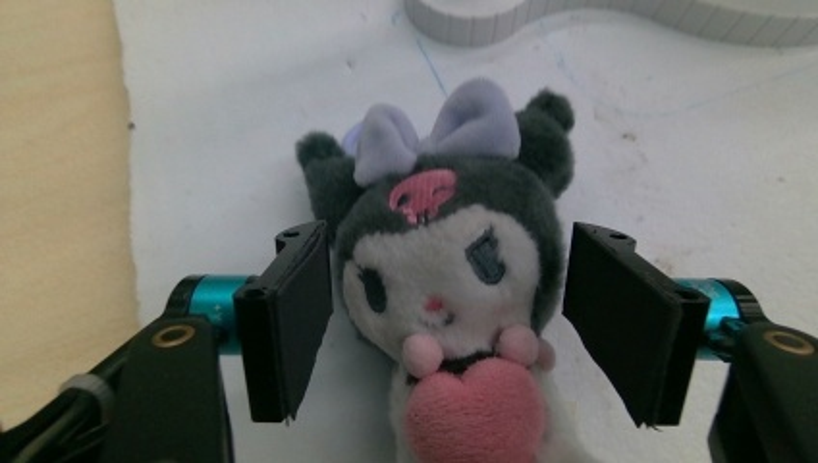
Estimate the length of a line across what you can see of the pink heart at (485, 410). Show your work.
Real size ≈ 2.9 cm
Endpoints: (408, 410), (545, 410)
Size in the image = 545 - 408 = 137 px
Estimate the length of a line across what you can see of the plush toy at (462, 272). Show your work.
Real size ≈ 5.2 cm
Endpoints: (338, 279), (560, 268)
Size in the image = √((560 - 338)² + (279 - 268)²) = 222 px
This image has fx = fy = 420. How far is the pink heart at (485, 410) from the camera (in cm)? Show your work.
Distance from the camera = focal length × real size / size in the image = 420 × 2.9 / 137 = 8.9 cm
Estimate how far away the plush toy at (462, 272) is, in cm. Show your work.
Distance from the camera = focal length × real size / size in the image = 420 × 5.2 / 222 = 9.8 cm
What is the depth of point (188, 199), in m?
0.163
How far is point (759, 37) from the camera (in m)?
0.178
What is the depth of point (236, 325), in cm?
7.1
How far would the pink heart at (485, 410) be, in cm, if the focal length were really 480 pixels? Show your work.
Distance from the camera = focal length × real size / size in the image = 480 × 2.9 / 137 = 10.2 cm
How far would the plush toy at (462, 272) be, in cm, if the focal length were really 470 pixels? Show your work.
Distance from the camera = focal length × real size / size in the image = 470 × 5.2 / 222 = 11.0 cm
